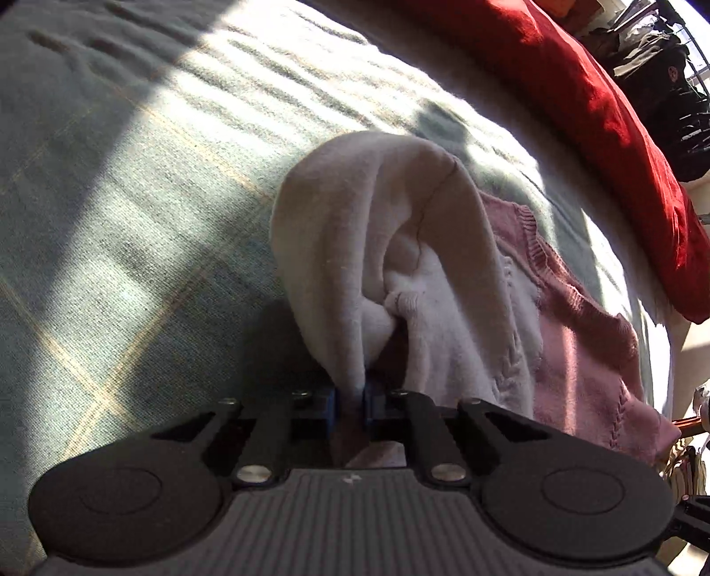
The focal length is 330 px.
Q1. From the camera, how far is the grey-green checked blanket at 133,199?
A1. 157 mm

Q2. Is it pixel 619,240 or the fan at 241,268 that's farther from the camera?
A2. Can't see any fan

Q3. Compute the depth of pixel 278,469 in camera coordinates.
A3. 62 mm

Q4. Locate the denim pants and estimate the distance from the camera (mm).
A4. Denim pants not found

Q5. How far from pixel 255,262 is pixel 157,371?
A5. 80 mm

